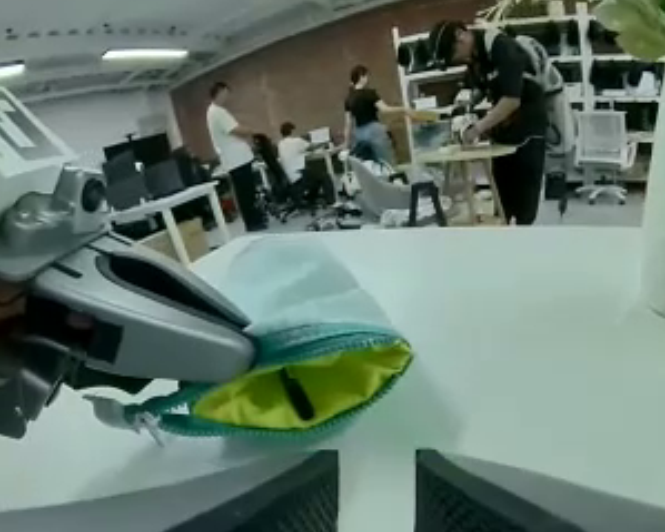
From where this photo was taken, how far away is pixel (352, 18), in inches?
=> I'd say 155.0 inches.
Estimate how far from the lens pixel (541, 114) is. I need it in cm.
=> 164.7 centimetres or so.
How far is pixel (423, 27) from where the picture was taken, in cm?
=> I'd say 358.7 centimetres.
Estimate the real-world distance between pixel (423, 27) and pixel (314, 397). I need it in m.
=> I get 4.668 metres.
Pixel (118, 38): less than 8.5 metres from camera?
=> yes
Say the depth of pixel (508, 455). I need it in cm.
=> Estimated at 13.7 centimetres.
